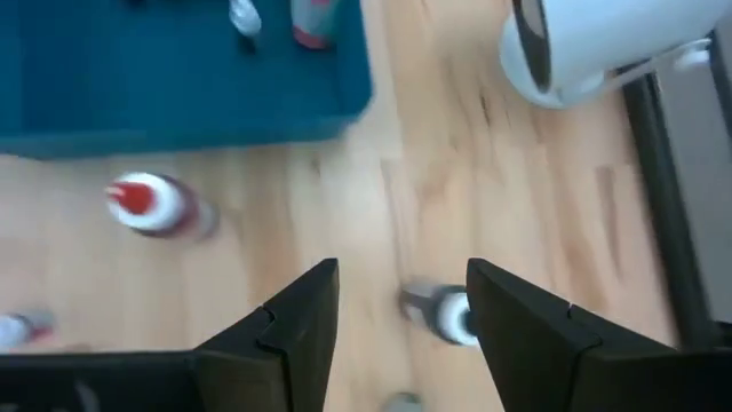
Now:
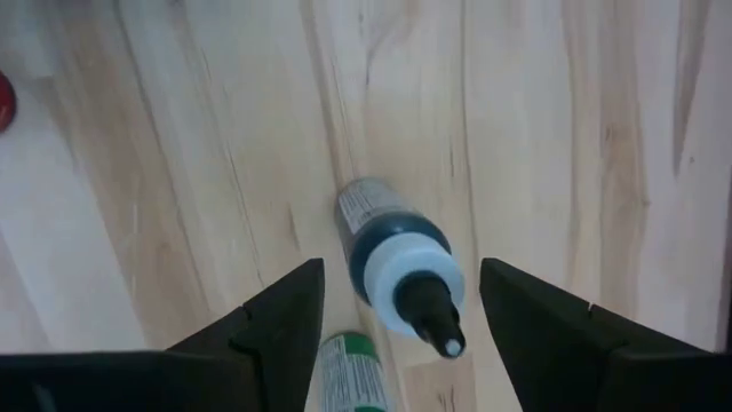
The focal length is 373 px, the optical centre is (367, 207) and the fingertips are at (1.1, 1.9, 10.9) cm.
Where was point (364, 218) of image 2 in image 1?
[430, 292]
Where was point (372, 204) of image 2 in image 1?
[433, 284]
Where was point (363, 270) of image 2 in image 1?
[436, 317]
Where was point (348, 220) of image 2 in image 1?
[418, 293]
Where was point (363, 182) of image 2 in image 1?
[421, 276]
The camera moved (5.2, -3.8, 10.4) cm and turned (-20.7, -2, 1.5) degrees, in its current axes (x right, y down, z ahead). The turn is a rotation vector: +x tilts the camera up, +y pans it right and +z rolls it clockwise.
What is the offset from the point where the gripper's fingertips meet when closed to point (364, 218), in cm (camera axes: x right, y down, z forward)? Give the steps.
Same point in image 1: (430, 292)
Lens distortion: small
Corrected for the turn = (430, 292) rotated by (20.7, 2, -1.5) degrees = (443, 154)
Shift in x = 443 - 364 = 79 px
Pixels from centre = 443 - 367 = 76 px
Depth = (focal length × move right - pixels from centre × move ahead) / shift = (373 × 5.2 - 76 × 10.4) / 79 = (1939.6 - 790.4) / 79 = 1149.2 / 79 = 14.5 cm
Right of the camera = (x - centre x) × depth / focal length = (364 - 367) × 14.5 / 373 = -0.1 cm
Down from the camera = (y - centre y) × depth / focal length = (218 - 207) × 14.5 / 373 = 0.4 cm
From the fingertips = (right, down, depth) - fingertips = (-0.1, 0.4, 14.5) - (1.1, 1.9, 10.9) = (-1.2, -1.5, 3.6) cm
If I closed now, would that point be between the fingertips? no
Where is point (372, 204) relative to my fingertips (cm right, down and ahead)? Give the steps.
Same point in image 1: (433, 284)
Lens distortion: small
Corrected for the turn = (433, 284) rotated by (20.7, 2, -1.5) degrees = (446, 146)
Shift in x = 446 - 372 = 74 px
Pixels from centre = 446 - 367 = 79 px
Depth = (focal length × move right - pixels from centre × move ahead) / shift = (373 × 5.2 - 79 × 10.4) / 74 = (1939.6 - 821.6) / 74 = 1118 / 74 = 15.1 cm
Right of the camera = (x - centre x) × depth / focal length = (372 - 367) × 15.1 / 373 = 0.2 cm
Down from the camera = (y - centre y) × depth / focal length = (204 - 207) × 15.1 / 373 = -0.1 cm
From the fingertips = (right, down, depth) - fingertips = (0.2, -0.1, 15.1) - (1.1, 1.9, 10.9) = (-0.9, -2.0, 4.2) cm
If I closed now, would that point be between the fingertips? no
